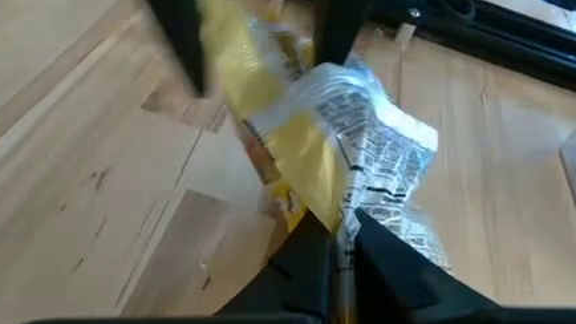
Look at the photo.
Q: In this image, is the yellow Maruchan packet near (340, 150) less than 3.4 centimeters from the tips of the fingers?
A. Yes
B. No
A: A
